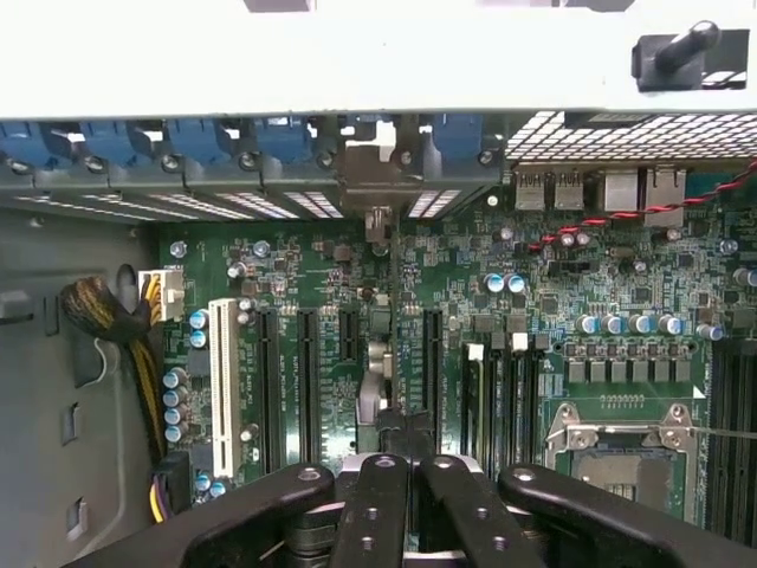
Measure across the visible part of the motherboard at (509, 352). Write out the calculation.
Physical size ≈ 28.4 cm
Endpoints: (164, 337), (733, 362)
Size in the image = √((733 - 164)² + (362 - 337)²) = 570 px
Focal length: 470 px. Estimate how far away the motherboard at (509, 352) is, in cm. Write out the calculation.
Distance = focal length × physical size / size in the image = 470 × 28.4 / 570 = 23.4 cm
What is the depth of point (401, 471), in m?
0.104
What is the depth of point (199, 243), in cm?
23.2
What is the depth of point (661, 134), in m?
0.149
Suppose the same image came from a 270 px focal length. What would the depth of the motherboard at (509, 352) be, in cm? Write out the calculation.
Distance = focal length × physical size / size in the image = 270 × 28.4 / 570 = 13.5 cm
